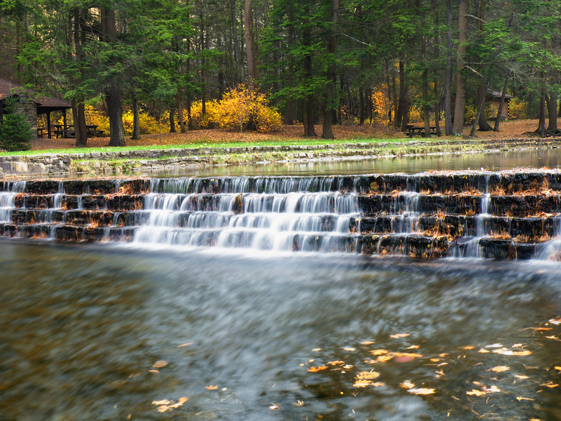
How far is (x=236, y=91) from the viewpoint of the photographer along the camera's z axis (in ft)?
117

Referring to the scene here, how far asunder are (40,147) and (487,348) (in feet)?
94.9

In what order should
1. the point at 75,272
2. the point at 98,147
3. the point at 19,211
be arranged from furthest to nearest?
the point at 98,147 > the point at 19,211 > the point at 75,272

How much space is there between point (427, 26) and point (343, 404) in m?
32.1

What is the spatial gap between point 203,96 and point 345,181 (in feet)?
115

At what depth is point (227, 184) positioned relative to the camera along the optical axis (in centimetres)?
1246

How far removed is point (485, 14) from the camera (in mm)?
39255

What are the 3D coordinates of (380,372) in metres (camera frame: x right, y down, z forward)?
(0.83, 1.34, 4.64)

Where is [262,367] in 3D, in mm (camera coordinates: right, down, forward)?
(-157, 1393, 4971)

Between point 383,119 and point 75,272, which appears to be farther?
point 383,119

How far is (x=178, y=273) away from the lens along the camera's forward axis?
8993 mm

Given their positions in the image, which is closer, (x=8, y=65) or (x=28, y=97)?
(x=28, y=97)

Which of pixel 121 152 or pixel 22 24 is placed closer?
pixel 121 152

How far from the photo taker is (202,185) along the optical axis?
12656 millimetres

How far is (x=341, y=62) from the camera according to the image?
3145cm

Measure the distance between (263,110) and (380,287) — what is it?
1127 inches

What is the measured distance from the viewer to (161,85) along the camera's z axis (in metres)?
29.1

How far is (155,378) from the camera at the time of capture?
4764 millimetres

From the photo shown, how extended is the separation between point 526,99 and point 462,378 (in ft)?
171

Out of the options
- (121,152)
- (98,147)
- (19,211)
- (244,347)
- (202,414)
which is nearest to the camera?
(202,414)

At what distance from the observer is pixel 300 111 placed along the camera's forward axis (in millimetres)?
51987

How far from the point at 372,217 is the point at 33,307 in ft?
19.5

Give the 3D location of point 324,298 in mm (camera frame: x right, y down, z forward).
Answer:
(556, 1121, 7158)
